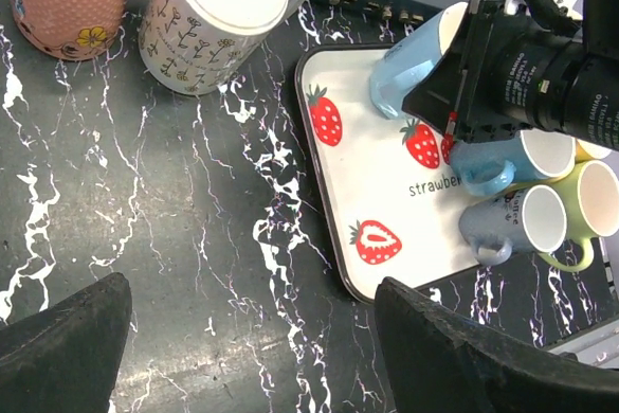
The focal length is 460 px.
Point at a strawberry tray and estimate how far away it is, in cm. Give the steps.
Pixel: (396, 197)
Endpoints: (361, 44), (420, 286)
Apparent span = sqrt((420 - 361)^2 + (286 - 44)^2) = 249 px
Real span: about 26.5 cm
Distance from the camera = focal length * real span / apparent span = 460 * 26.5 / 249 = 49.0 cm
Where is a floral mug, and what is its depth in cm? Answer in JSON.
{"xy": [66, 1], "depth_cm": 30.2}
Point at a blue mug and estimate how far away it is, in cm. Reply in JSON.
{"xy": [532, 158], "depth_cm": 45.1}
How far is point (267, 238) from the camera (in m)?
0.426
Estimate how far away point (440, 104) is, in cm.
35.3
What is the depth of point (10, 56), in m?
0.348
